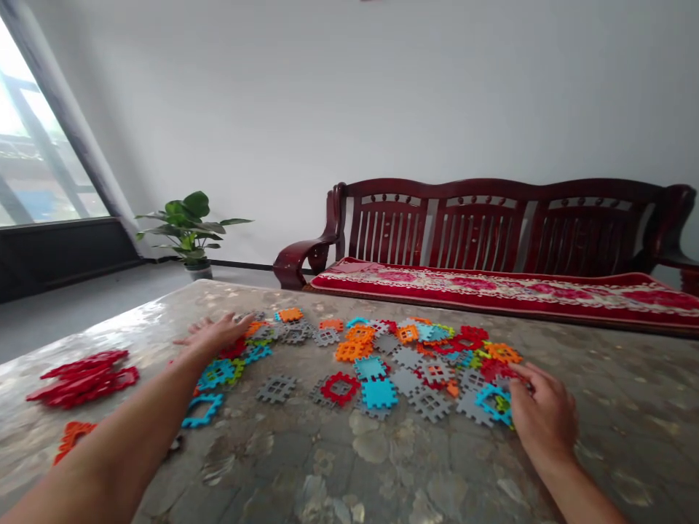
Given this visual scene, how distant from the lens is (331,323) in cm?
55.9

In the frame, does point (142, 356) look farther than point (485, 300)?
No

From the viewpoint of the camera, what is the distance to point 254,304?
0.67 metres

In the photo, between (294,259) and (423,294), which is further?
(294,259)

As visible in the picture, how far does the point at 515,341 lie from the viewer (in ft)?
1.57

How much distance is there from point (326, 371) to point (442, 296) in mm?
627

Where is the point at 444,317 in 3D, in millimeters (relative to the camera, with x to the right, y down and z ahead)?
(244, 189, 572)

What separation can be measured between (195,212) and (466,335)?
1908 mm

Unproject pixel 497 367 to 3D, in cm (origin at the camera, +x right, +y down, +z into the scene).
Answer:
(26.5, 24.8, 39.4)

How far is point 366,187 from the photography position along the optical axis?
1.33 meters

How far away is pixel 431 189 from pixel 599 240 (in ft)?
3.07

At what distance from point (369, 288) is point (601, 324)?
2.623ft

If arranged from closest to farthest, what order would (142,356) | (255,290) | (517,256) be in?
(142,356) → (255,290) → (517,256)

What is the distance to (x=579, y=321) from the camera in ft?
2.34

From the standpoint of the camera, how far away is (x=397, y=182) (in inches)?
51.05

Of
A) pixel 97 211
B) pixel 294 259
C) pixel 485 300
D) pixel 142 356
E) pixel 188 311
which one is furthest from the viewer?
pixel 97 211

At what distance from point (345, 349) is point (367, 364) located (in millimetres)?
60

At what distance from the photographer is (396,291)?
0.93 metres

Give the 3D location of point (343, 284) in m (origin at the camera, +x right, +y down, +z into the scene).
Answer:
(-0.023, 0.132, 1.010)

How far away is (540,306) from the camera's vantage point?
0.81 meters

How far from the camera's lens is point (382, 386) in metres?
0.38

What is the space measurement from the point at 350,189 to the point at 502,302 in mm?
1102

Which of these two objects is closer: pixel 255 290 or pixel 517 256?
pixel 255 290
